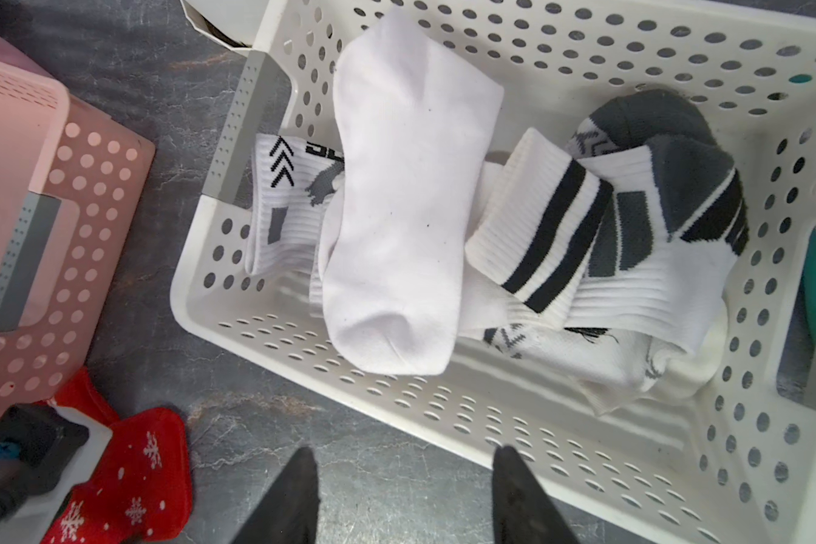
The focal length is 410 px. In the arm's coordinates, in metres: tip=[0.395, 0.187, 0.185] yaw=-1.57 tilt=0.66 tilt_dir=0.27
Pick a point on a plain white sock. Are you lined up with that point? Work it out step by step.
Plain white sock: pixel (401, 202)
Going straight down, the gripper lands at: (455, 378)
Gap right in the image ≈ -0.022 m
Gap up in the image ≈ 0.088 m
Image right, in the arm's axes = (cos(yaw), sin(yaw)) = (cos(-1.57), sin(-1.57)) = (0.001, -1.000)
Image up, in the arm's axes = (-sin(yaw), cos(yaw)) = (1.000, 0.001)
Move = gap right · image right + gap up · image up = -0.022 · (0.001, -1.000) + 0.088 · (1.000, 0.001) = (0.088, 0.022) m
Target = tip + move = (0.395, 0.187) + (0.088, 0.022) = (0.483, 0.209) m
Distance to move = √(0.088² + 0.022²) = 0.091 m
Lined up (within 0.02 m)? 0.091 ≥ 0.02, so no
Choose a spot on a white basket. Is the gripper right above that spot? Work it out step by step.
White basket: pixel (572, 473)
Going straight down, the gripper lands at: (455, 378)
Gap right in the image ≈ 0.055 m
Gap up in the image ≈ -0.029 m
Image right, in the arm's axes = (cos(yaw), sin(yaw)) = (cos(-1.57), sin(-1.57)) = (0.001, -1.000)
Image up, in the arm's axes = (-sin(yaw), cos(yaw)) = (1.000, 0.001)
Move = gap right · image right + gap up · image up = 0.055 · (0.001, -1.000) + (-0.029) · (1.000, 0.001) = (-0.029, -0.055) m
Target = tip + move = (0.395, 0.187) + (-0.029, -0.055) = (0.366, 0.132) m
Distance to move = √((-0.029)² + (-0.055)²) = 0.062 m
Lined up (within 0.02 m)? 0.062 ≥ 0.02, so no
